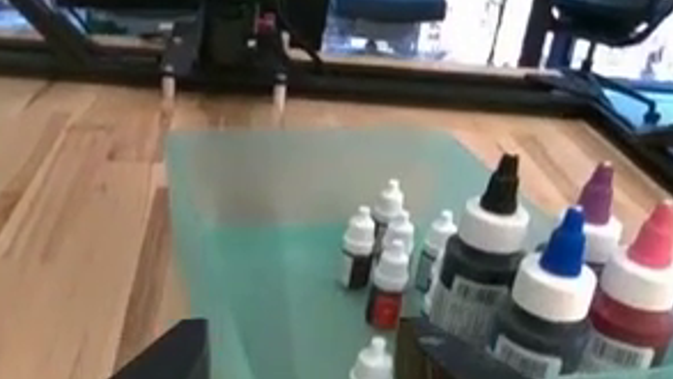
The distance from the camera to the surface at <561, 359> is 11 inches.
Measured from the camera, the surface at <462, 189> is 20 inches away.
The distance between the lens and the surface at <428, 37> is 134 inches.
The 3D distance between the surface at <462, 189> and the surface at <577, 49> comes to 128 inches.
